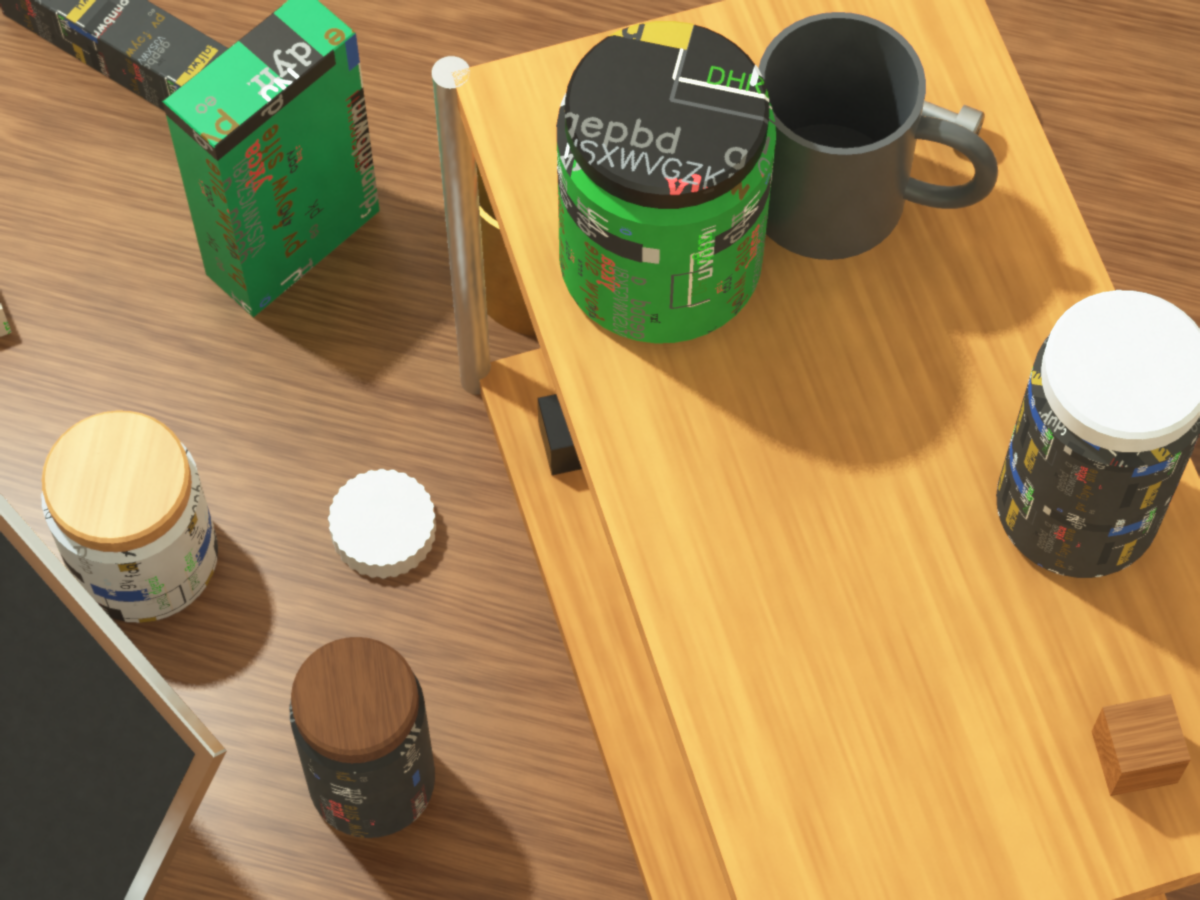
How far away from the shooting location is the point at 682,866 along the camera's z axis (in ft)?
4.611

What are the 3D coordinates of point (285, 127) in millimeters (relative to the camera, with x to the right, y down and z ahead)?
(-160, -164, 1440)

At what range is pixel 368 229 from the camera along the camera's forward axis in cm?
158.3

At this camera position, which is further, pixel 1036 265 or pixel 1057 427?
pixel 1036 265

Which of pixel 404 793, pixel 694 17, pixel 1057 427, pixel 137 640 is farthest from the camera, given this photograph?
pixel 137 640

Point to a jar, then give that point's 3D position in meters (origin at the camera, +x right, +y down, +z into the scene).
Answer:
(129,515), at (-0.232, 0.032, 1.394)

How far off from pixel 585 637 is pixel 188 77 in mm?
395

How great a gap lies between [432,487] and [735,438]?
356 mm

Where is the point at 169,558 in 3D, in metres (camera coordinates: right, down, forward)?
(-0.216, 0.054, 1.421)

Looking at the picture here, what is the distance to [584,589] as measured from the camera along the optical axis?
1470mm

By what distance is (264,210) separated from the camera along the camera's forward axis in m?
1.483

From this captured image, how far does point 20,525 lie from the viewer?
50.66 inches

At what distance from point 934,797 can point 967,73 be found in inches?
13.48

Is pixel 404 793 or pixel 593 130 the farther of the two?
pixel 404 793

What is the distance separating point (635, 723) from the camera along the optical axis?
1.438 meters

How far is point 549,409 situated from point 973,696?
40.2 cm

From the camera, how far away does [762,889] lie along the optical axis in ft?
3.627

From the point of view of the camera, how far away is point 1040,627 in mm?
1154
